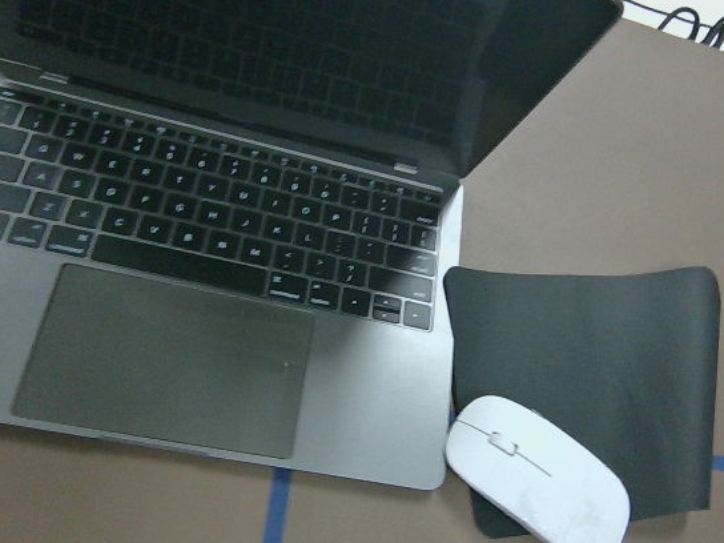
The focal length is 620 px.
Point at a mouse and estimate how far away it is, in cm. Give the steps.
Pixel: (544, 481)
Endpoints: (459, 413), (620, 539)
Apparent size = √((620 - 459)² + (539 - 413)²) = 204 px
Physical size ≈ 11.5 cm
Depth = focal length · physical size / apparent size = 620 · 11.5 / 204 = 35.0 cm
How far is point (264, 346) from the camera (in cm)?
34.4
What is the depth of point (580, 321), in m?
0.413
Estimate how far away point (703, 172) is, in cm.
50.4
